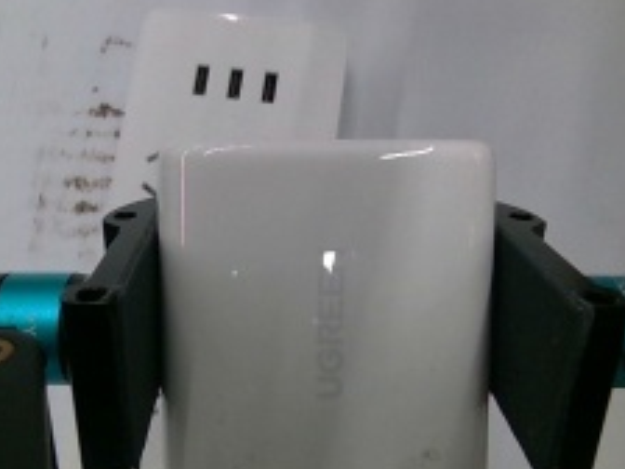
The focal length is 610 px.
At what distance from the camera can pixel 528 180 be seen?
264 mm

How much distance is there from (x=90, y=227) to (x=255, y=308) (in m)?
0.210

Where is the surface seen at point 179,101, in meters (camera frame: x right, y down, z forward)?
(-0.054, -0.053, 0.241)

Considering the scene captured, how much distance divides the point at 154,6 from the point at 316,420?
250 mm

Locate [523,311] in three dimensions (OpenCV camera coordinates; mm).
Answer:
(24, 9, 73)

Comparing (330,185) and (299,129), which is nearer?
(330,185)

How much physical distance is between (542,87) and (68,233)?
21.7cm

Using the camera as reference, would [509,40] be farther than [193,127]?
Yes

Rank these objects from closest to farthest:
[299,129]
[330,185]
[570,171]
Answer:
[330,185]
[299,129]
[570,171]

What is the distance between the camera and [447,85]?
27.0 centimetres

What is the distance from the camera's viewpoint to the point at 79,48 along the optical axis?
27.5 centimetres

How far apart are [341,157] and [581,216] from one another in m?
0.215

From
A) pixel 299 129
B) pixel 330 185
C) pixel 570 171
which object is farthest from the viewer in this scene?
pixel 570 171

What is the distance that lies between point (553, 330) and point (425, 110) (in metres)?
0.213

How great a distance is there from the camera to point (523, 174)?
0.866ft

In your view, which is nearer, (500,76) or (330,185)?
(330,185)

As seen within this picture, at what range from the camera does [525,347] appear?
7.3 centimetres

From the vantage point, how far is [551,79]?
0.885 feet

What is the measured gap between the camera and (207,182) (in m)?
0.073

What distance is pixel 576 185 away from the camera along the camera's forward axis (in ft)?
0.863

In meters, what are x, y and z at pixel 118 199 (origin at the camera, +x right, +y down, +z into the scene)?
(-0.077, -0.014, 0.235)

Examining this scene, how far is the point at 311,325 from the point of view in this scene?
0.246 feet
